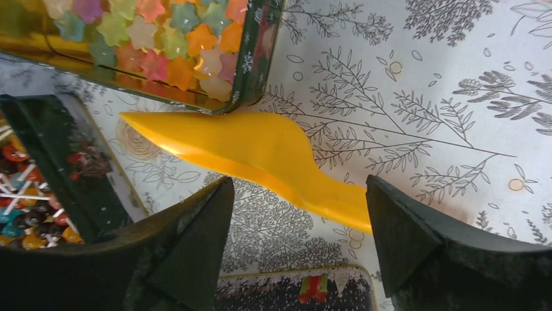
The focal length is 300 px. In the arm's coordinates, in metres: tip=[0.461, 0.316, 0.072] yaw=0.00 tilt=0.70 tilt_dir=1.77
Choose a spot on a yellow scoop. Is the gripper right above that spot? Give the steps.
Yellow scoop: at (251, 146)
Where the gripper would land: (305, 171)
Gap right in the picture: about -0.027 m
Gap up in the picture: about 0.016 m
Picture right, in the arm's axes = (cos(yaw), sin(yaw)) = (cos(0.00), sin(0.00)) = (1.000, 0.000)
Picture up, in the arm's axes = (-sin(yaw), cos(yaw)) = (0.000, 1.000)
Move = gap right * picture right + gap up * picture up = -0.027 * (1.000, 0.000) + 0.016 * (0.000, 1.000) = (-0.027, 0.016) m
Target = tip + move = (0.461, 0.316) + (-0.027, 0.016) = (0.434, 0.332) m
Length of the move = sqrt((-0.027)^2 + 0.016^2) = 0.031 m
Lined up (within 0.02 m)? 0.031 >= 0.02, so no
